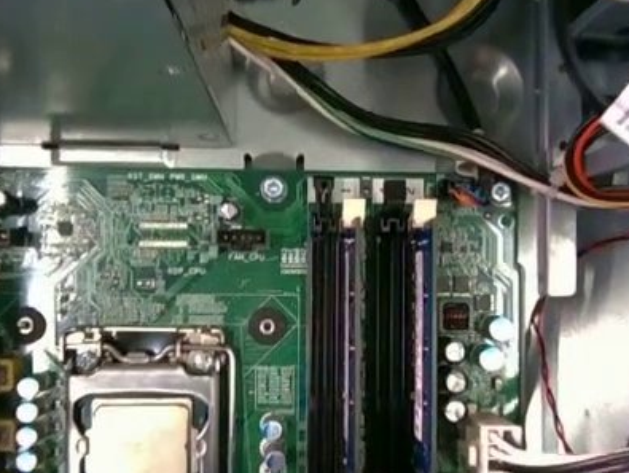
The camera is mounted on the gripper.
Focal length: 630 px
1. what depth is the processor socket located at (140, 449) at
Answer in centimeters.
Its depth is about 18.8 centimeters.
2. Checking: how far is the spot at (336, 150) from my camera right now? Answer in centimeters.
Approximately 21.1 centimeters.
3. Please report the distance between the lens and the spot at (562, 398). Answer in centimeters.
About 21.2 centimeters.
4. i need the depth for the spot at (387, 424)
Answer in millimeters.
Roughly 191 millimeters from the viewpoint.
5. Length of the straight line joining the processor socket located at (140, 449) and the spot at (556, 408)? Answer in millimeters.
That's roughly 135 millimeters.
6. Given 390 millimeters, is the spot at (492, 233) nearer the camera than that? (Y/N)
Y
